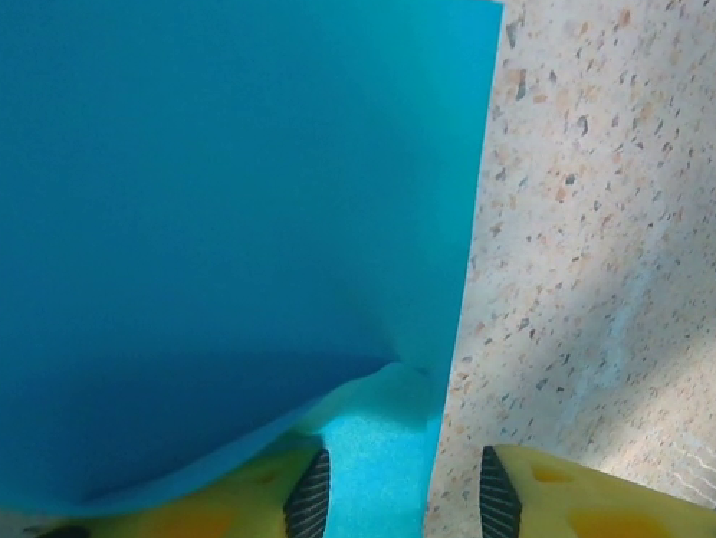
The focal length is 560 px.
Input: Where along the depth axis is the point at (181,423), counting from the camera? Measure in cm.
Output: Somewhere near 7.2 cm.
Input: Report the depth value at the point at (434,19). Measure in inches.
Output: 2.7 in or so.
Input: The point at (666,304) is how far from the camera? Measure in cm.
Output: It's about 16.9 cm away.
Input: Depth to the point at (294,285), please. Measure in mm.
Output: That's 73 mm.
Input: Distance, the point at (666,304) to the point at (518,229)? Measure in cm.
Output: It comes to 9.6 cm.
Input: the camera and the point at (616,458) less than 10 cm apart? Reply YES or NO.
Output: NO
